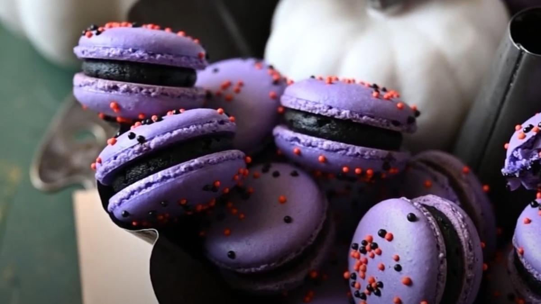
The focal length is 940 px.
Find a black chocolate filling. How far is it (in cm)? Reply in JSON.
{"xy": [170, 158], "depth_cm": 29.6}
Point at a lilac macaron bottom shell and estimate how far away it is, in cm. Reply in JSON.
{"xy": [178, 188], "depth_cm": 29.5}
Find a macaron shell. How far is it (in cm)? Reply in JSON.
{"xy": [159, 138], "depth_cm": 29.5}
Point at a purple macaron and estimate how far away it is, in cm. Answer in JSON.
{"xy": [169, 166], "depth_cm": 29.6}
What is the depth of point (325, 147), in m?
0.316
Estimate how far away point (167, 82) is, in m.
0.319
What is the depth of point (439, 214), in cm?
30.0
